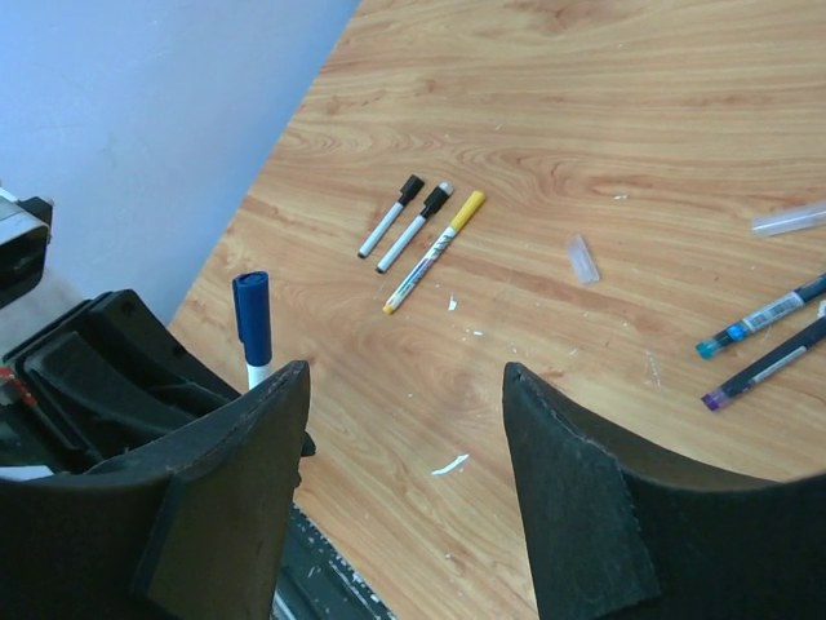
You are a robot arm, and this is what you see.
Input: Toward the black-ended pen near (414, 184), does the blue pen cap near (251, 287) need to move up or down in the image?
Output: up
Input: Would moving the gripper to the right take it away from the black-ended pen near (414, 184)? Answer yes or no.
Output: no
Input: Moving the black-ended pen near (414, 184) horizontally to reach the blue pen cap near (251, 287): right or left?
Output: left
